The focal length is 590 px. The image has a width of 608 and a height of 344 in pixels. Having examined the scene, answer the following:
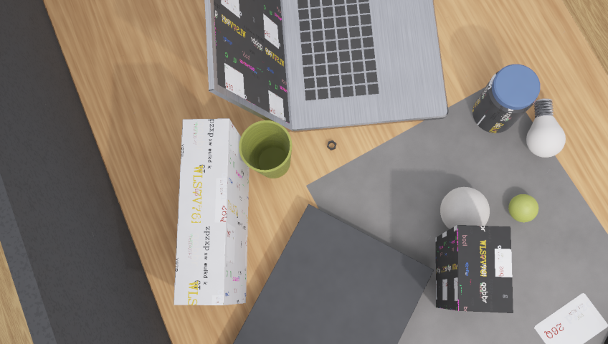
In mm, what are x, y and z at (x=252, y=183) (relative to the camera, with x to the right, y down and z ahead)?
(-77, 18, 878)

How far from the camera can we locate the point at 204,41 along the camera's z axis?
93.0 cm

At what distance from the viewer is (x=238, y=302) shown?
2.561 feet

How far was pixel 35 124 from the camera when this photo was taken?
0.706m

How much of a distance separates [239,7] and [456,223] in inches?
16.20

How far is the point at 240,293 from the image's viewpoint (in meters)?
0.798

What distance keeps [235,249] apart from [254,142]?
6.38 inches

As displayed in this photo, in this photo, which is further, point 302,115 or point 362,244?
point 302,115

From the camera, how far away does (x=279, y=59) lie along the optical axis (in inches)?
34.46

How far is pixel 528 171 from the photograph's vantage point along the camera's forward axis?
0.856m

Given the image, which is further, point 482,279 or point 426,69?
point 426,69

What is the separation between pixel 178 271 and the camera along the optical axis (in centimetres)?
69.2

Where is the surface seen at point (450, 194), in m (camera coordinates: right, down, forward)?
(0.202, 0.031, 0.808)

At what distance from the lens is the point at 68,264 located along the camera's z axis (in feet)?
2.052

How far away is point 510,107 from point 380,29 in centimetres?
25.0

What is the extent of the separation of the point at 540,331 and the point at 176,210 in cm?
54.9

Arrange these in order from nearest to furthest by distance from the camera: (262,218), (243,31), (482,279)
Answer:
(482,279), (243,31), (262,218)

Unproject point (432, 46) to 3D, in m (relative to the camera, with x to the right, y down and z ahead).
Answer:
(0.196, -0.192, 0.892)

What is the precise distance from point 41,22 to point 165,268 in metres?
0.429

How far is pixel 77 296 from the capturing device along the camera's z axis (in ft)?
2.006

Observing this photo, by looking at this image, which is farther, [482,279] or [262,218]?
[262,218]

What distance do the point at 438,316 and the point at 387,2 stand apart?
47.9cm

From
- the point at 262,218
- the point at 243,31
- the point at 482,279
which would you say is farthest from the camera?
the point at 262,218
